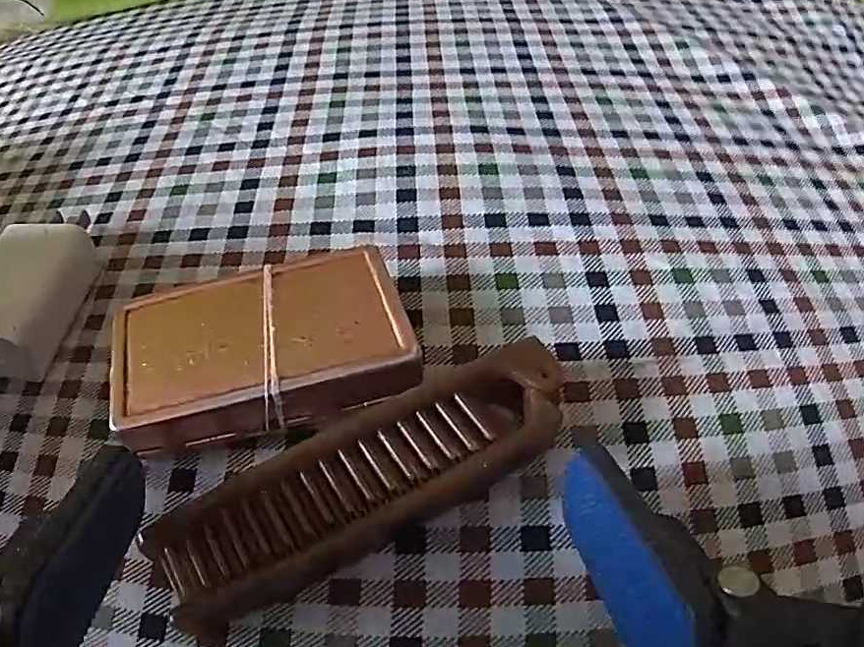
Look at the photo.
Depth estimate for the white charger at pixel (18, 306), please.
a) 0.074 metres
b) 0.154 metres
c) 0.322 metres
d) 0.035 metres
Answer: b
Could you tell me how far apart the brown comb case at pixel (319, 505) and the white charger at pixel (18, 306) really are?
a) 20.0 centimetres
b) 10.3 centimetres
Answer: b
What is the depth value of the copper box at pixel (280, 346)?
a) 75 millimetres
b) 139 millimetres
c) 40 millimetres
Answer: b
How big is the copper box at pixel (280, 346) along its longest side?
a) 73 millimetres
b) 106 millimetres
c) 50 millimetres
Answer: a
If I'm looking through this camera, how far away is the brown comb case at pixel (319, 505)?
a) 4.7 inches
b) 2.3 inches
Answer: a
